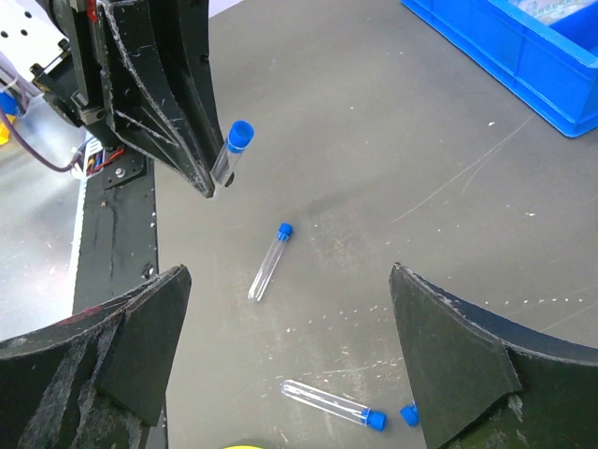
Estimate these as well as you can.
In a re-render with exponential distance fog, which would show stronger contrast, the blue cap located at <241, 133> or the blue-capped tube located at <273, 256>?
the blue cap
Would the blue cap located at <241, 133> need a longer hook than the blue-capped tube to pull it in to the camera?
no
